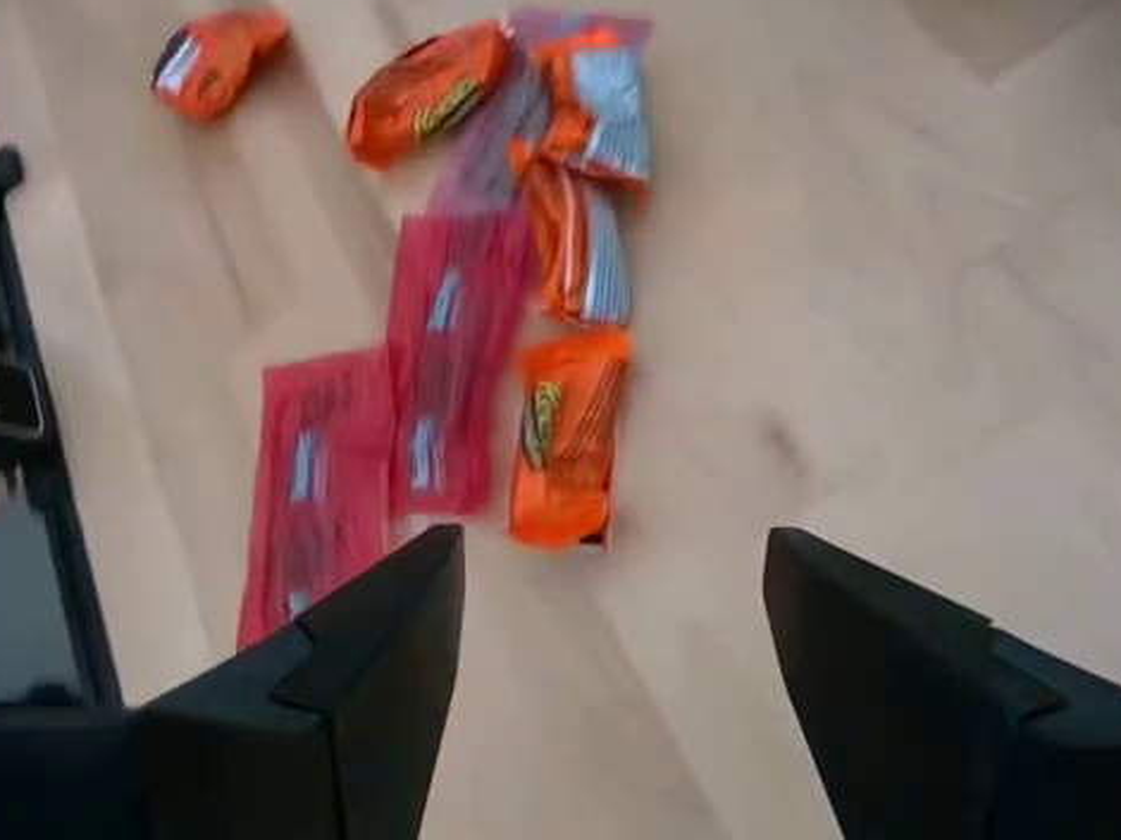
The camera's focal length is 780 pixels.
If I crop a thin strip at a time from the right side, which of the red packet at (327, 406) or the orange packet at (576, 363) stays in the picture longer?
the red packet
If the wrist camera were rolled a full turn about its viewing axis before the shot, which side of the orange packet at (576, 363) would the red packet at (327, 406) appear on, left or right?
left
